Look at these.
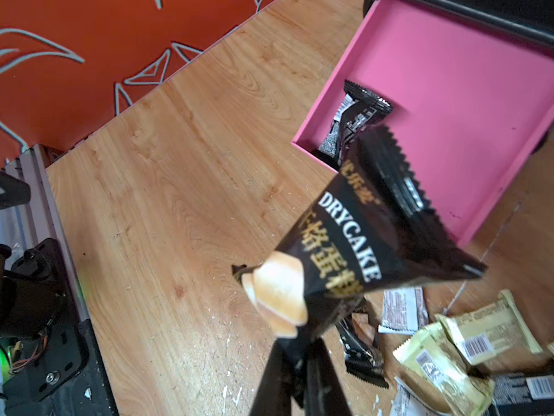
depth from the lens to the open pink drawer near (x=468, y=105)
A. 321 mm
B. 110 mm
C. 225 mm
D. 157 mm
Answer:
C.
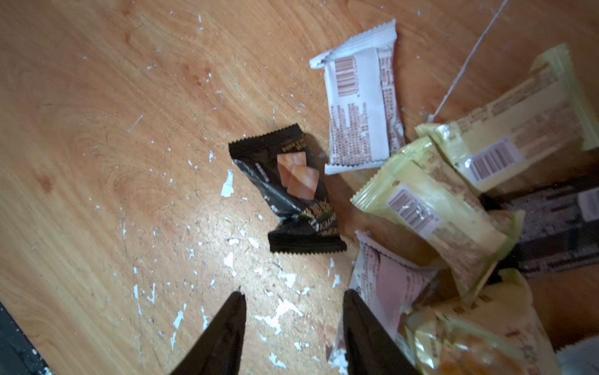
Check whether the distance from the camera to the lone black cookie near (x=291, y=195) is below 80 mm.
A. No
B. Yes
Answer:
A.
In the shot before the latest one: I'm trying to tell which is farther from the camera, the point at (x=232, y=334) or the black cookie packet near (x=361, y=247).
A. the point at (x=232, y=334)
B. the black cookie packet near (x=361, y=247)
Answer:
A.
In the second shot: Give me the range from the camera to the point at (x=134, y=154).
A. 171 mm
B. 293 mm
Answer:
A.
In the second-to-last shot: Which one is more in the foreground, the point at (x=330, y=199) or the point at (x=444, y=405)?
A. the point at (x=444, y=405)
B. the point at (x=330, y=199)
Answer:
B.
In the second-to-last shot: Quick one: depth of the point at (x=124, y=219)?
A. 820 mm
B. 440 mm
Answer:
B.
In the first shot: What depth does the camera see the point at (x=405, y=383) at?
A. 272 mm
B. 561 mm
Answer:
A.
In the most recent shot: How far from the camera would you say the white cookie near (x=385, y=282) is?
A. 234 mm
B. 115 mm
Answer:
B.
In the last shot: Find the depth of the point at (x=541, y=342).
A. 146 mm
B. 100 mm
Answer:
B.
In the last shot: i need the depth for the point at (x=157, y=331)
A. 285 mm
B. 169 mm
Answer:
B.
